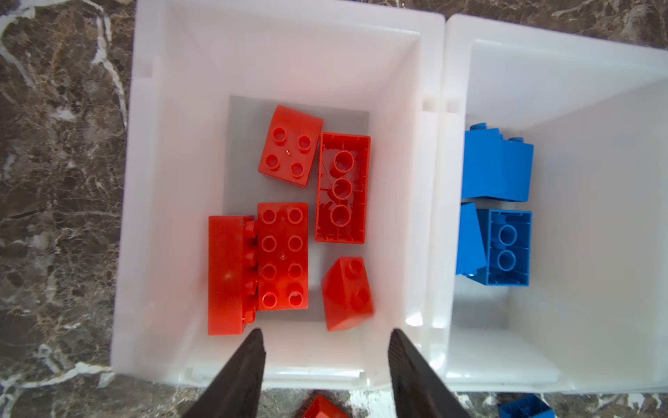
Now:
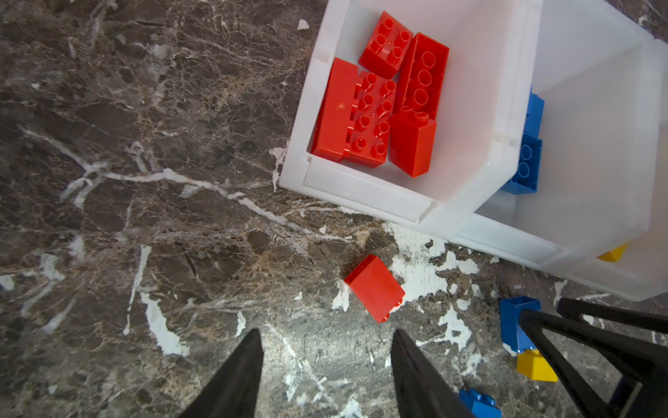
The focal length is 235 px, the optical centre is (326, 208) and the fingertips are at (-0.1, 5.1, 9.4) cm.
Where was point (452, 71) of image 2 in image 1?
[378, 164]
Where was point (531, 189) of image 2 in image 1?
[520, 283]
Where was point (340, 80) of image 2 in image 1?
[220, 245]
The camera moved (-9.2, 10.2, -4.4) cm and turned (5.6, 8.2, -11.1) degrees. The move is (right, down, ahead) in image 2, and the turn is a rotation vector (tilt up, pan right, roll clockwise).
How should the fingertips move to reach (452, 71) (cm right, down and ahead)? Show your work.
In image 1: (378, 164)
Lens distortion: small
With the camera's turn undone = (378, 164) rotated by (-5.6, -8.2, 11.1) degrees = (348, 195)
Parallax in y = 195 - 71 = 124 px
Pixels from centre = 195 - 208 = -13 px
Depth = (focal length · move down - pixels from centre · move ahead) / parallax = (235 · 10.2 - (-13) · (-4.4)) / 124 = (2397 - 57.2) / 124 = 2339.8 / 124 = 18.9 cm
Right of the camera ≈ 10.2 cm
Down from the camera ≈ -10.3 cm
Offset = (right, down, depth) - fingertips = (10.2, -10.3, 18.9) - (-0.1, 5.1, 9.4) = (10.3, -15.4, 9.5) cm
If I closed now, would that point be between the fingertips? no
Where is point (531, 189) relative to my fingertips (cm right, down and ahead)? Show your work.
In image 1: (520, 283)
Lens distortion: small
With the camera's turn undone = (520, 283) rotated by (-5.6, -8.2, 11.1) degrees = (457, 332)
Parallax in y = 332 - 189 = 143 px
Pixels from centre = 332 - 208 = 124 px
Depth = (focal length · move down - pixels from centre · move ahead) / parallax = (235 · 10.2 - 124 · (-4.4)) / 143 = (2397 - (-545.6)) / 143 = 2942.6 / 143 = 20.6 cm
Right of the camera ≈ 18.0 cm
Down from the camera ≈ -1.5 cm
Offset = (right, down, depth) - fingertips = (18.0, -1.5, 20.6) - (-0.1, 5.1, 9.4) = (18.1, -6.6, 11.2) cm
If I closed now, would that point be between the fingertips? no
